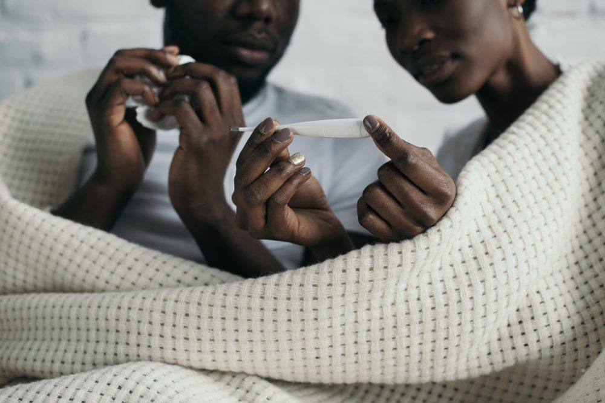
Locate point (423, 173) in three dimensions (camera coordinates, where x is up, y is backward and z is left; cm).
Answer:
(2, -53, -11)

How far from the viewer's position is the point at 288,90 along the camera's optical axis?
45.1 inches

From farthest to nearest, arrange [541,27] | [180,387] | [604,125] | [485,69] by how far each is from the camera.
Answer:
[541,27]
[485,69]
[604,125]
[180,387]

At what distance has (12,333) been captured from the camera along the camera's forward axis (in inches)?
27.3

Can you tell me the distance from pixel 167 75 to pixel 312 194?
0.28 m

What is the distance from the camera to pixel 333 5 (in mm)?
1252

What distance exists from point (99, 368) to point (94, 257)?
0.14 metres

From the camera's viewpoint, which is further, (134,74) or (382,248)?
(134,74)

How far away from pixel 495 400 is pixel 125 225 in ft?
1.87

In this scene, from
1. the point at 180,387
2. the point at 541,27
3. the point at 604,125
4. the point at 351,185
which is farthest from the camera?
the point at 541,27

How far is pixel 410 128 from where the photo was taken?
124cm

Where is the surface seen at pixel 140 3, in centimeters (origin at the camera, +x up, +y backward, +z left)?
(41, -125, 34)

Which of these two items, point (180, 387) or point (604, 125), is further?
point (604, 125)

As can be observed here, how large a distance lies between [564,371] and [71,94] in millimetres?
838

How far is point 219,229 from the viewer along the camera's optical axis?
2.57 ft

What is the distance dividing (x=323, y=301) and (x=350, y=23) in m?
0.84

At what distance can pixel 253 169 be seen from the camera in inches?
21.3

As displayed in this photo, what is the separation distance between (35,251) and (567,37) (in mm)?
1038

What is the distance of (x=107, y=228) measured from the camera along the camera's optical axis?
2.85ft

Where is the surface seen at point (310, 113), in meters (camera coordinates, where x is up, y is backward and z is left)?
(0.16, -1.08, -0.01)

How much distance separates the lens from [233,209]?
0.86 m

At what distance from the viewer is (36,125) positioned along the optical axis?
0.94 meters

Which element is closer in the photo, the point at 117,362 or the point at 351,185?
the point at 117,362
